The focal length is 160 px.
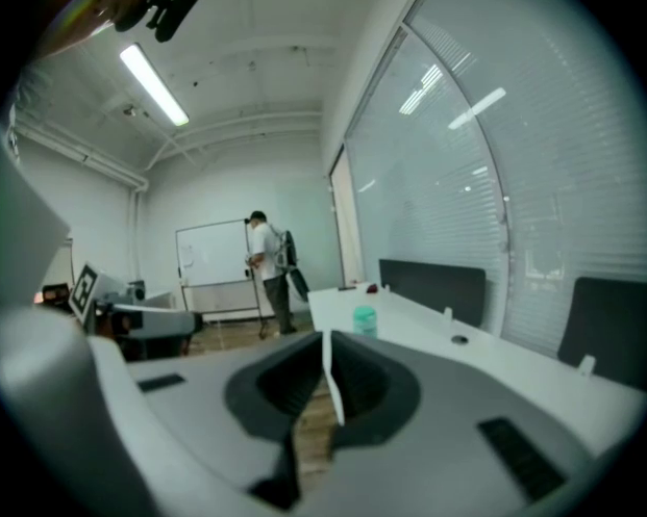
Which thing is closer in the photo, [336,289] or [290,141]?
[336,289]

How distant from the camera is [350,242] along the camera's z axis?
2881 mm

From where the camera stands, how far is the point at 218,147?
2.35m

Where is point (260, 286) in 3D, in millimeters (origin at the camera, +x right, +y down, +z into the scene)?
(-1100, 498, 2635)

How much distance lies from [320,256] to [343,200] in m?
1.02

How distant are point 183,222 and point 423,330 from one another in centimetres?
366.0

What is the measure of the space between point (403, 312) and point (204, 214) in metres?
3.26

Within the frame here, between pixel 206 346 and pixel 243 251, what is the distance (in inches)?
59.40

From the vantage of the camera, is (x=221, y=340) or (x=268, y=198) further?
(x=268, y=198)

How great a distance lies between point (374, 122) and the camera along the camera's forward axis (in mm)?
947

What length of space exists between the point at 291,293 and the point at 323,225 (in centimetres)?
125.9

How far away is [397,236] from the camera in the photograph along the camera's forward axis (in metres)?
0.99

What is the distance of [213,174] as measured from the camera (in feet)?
7.87

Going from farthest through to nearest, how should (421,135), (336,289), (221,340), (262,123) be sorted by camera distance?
(262,123) > (221,340) > (336,289) > (421,135)

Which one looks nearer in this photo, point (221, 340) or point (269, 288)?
point (269, 288)

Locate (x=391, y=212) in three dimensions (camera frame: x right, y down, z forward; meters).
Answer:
(0.476, -0.322, 1.025)

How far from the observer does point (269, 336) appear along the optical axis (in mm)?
2091

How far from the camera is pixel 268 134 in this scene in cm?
253.1

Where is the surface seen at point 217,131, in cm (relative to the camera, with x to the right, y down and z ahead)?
(-198.4, -235.1, 208.6)

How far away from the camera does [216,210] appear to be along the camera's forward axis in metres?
2.44

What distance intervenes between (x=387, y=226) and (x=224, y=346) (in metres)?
2.45

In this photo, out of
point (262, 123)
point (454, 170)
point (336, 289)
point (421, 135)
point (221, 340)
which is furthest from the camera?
point (262, 123)

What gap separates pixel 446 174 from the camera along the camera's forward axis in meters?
0.54
